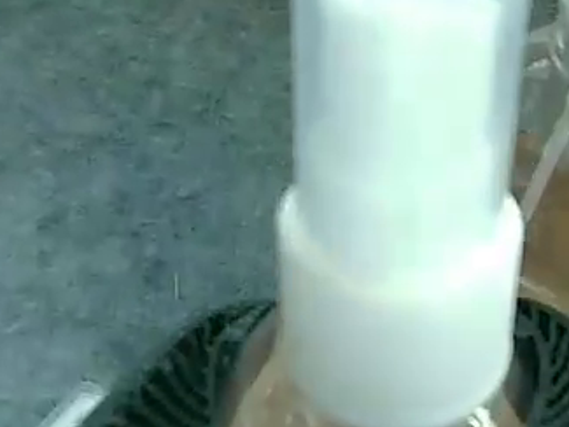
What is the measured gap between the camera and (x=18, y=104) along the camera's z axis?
0.260 metres

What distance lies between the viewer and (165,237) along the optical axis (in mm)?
228

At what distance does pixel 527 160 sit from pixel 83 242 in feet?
0.434

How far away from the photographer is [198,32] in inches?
10.90

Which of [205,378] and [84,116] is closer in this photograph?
[205,378]

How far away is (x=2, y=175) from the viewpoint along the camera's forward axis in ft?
0.797

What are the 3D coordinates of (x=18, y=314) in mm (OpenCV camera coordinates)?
(-66, 25, 216)

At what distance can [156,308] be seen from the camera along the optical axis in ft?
0.705

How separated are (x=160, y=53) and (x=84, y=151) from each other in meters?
0.046

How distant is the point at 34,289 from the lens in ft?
0.722

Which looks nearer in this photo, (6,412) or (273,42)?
(6,412)

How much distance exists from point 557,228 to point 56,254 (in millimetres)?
138

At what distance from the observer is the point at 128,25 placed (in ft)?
0.919

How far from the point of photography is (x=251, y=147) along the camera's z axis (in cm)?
24.5

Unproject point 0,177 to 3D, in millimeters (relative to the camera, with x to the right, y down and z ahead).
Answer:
(-80, -11, 242)
